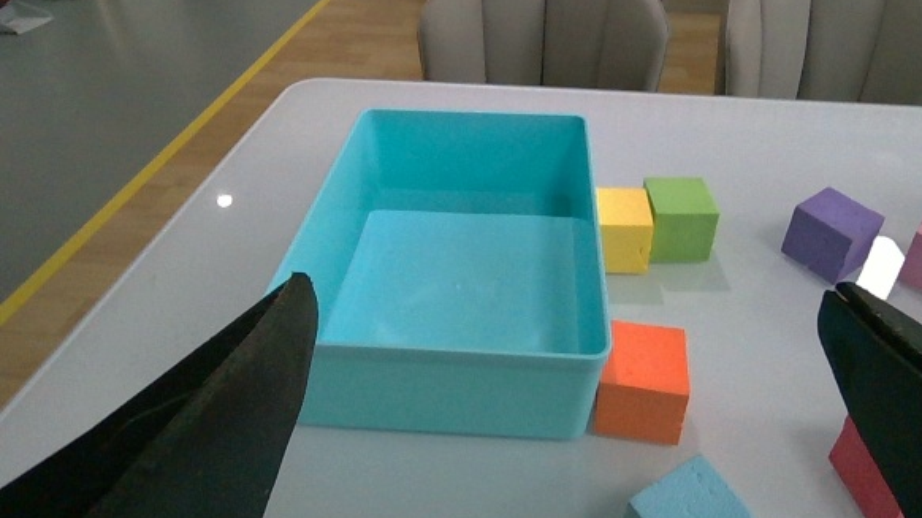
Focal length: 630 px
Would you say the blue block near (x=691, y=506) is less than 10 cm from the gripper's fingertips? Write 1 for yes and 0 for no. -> 0
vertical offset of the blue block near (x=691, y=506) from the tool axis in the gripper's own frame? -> 27.4 cm down
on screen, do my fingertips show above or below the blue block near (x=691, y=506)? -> above
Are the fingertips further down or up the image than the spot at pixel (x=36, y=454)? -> up
